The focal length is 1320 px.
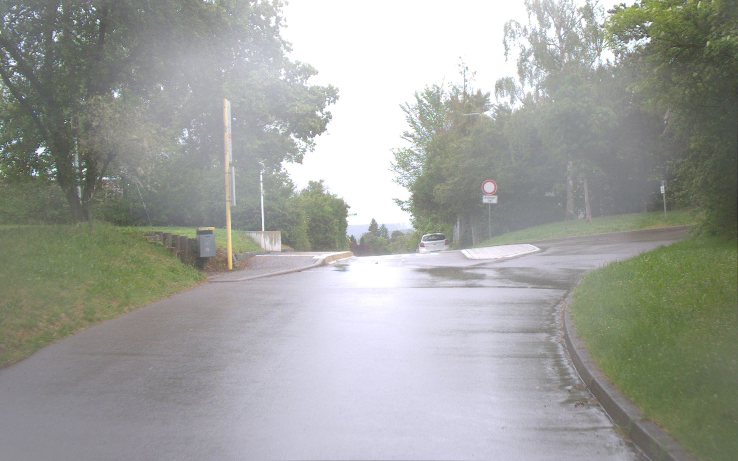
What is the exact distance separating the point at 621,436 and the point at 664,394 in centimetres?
55

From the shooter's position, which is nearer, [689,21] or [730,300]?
[730,300]

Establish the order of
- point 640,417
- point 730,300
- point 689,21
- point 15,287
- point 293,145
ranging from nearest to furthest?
point 640,417
point 730,300
point 15,287
point 689,21
point 293,145

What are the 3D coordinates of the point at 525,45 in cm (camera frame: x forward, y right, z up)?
(5280, 638, 720)

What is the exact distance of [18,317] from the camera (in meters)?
13.6

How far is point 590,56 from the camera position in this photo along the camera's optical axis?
170ft

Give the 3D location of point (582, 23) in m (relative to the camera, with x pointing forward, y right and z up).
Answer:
(52.39, 8.59, 8.02)

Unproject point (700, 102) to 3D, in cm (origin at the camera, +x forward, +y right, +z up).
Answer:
(2458, 623, 229)

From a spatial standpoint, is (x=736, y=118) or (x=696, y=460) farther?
(x=736, y=118)

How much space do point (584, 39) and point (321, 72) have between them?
11.9m

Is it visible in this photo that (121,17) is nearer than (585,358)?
No

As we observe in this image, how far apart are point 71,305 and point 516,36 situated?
129 ft

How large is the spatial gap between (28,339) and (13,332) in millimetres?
161

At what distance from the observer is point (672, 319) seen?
12.2 meters

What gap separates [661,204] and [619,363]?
46.8m

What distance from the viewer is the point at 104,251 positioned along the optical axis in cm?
2076

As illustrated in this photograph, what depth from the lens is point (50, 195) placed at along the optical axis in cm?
4754

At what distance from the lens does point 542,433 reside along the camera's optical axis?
27.8 ft

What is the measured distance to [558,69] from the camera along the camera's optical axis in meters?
51.9

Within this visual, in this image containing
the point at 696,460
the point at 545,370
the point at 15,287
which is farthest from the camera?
the point at 15,287

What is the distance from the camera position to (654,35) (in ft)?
75.9

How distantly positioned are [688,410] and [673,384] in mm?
724

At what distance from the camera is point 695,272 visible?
17.8 m
